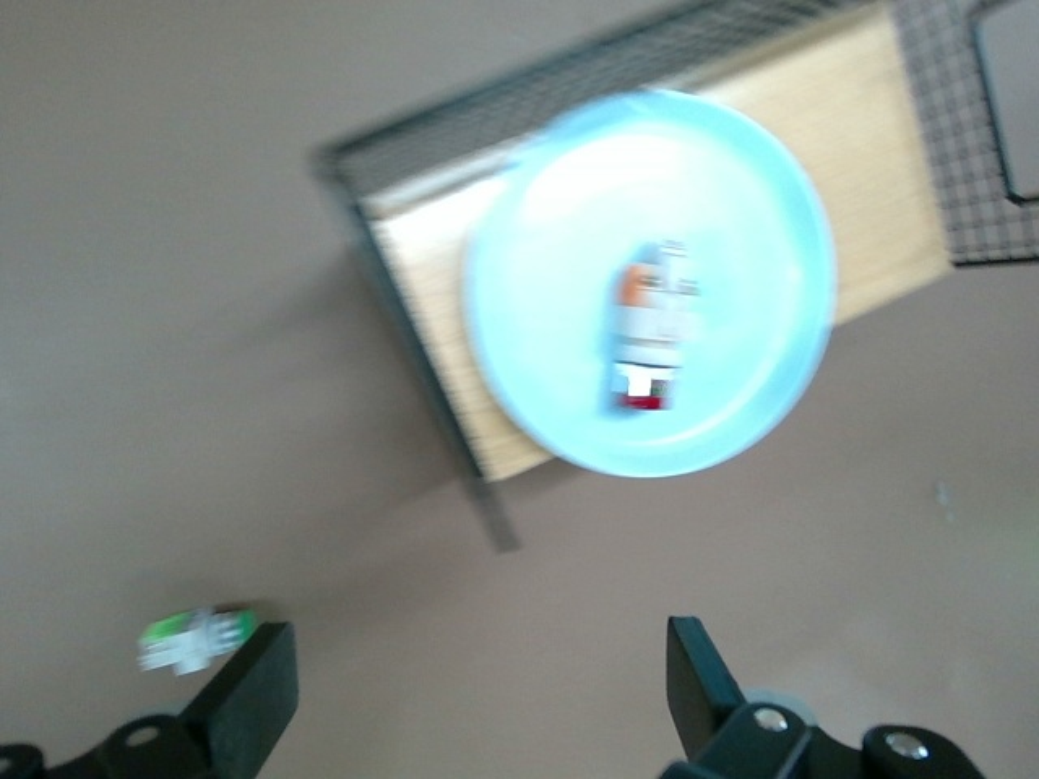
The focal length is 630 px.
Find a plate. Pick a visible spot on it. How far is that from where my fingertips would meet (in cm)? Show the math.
Where the fingertips would meet: pixel (485, 634), depth ≈ 16.4 cm
Plate: pixel (633, 171), depth ≈ 30.6 cm
Ahead = object depth − fingertip depth = 30.6 − 16.4 = 14.2 cm
Right of the fingertips ≈ 6.4 cm
Down from the fingertips ≈ -17.2 cm
Total distance = √(ahead² + right² + down²) = √(14.2² + 6.4² + (-17.2)²) = 23.2 cm
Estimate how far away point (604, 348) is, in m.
0.320
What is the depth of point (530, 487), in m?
0.498
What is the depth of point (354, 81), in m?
0.427
